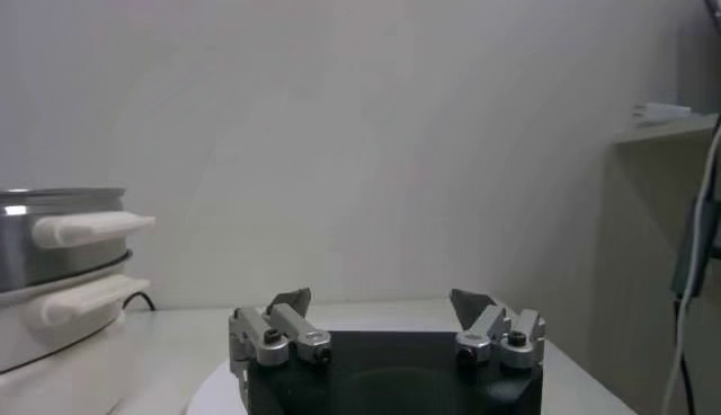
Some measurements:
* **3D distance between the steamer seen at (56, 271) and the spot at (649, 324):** 96 cm
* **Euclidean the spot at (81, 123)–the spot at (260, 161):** 32 cm
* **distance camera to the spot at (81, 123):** 65 cm
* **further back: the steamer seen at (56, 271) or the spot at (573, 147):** the spot at (573, 147)
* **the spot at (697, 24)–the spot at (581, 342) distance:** 64 cm
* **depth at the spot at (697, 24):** 69 cm
